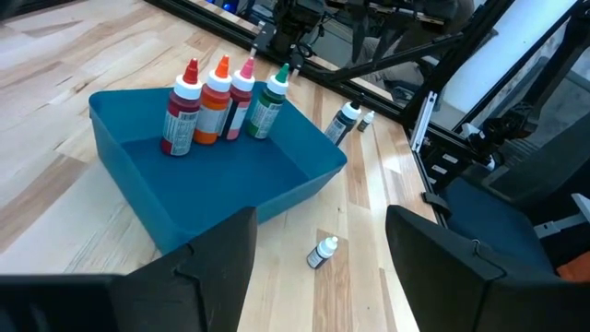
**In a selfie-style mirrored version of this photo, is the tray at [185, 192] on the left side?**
no

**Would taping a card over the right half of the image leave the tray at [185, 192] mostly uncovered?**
yes

